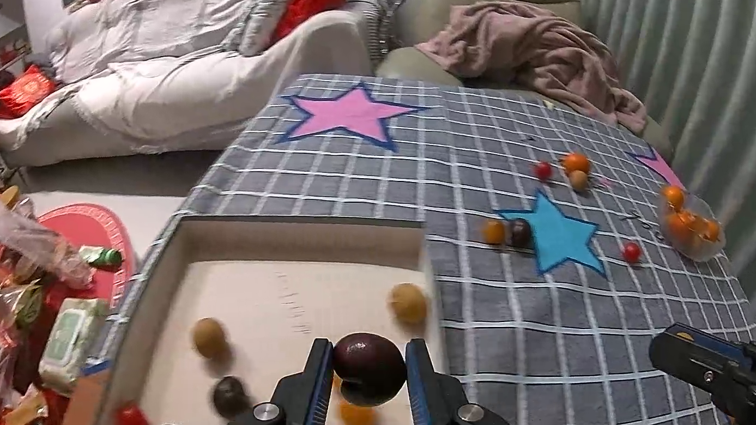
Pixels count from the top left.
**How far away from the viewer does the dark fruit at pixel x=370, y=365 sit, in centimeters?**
11

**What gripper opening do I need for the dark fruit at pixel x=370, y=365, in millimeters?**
24

